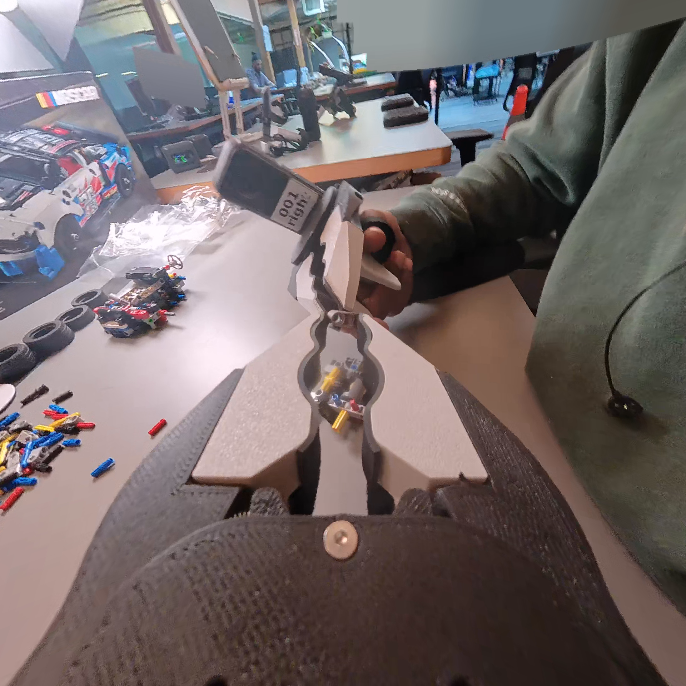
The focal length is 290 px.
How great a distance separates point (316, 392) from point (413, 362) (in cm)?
15.0

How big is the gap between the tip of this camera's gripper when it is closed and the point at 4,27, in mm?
759

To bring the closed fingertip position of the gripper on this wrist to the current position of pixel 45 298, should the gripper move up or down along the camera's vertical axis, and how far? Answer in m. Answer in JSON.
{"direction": "up", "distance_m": 0.059}

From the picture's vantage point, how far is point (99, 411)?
27.9cm

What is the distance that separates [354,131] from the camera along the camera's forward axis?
841 mm

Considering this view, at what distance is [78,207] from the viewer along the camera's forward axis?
0.504 m

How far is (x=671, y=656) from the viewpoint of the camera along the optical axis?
0.126 metres

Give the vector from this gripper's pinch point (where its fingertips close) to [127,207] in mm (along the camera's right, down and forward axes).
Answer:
(-428, -254, 418)

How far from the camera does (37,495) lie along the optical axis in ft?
0.734

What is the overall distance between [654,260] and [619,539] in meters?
0.155

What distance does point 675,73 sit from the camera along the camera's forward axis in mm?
156

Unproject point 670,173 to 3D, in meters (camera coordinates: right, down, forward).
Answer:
(0.178, -0.092, 0.157)

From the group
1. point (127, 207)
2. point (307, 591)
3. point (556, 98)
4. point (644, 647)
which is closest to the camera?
point (307, 591)

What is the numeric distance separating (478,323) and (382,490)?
0.627 ft

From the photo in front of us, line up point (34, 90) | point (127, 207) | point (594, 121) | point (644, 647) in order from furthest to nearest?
point (127, 207) > point (34, 90) > point (594, 121) > point (644, 647)

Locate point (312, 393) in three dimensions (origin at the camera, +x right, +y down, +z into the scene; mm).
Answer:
(-25, 42, 238)

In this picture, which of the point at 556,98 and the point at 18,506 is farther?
the point at 556,98

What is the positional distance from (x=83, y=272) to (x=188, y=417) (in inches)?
24.30

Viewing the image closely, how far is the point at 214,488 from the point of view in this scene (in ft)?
0.204

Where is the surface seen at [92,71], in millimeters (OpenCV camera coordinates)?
(-442, -478, 508)

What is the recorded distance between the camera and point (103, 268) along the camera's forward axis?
19.91 inches

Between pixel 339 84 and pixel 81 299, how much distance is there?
44.89 inches

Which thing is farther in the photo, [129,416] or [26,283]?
[26,283]

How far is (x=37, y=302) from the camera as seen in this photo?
47.6cm

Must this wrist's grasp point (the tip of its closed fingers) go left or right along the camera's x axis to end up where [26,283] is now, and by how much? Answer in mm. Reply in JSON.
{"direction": "left", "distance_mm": 510}

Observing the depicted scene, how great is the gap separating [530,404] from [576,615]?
208mm

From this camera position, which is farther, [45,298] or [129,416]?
[45,298]
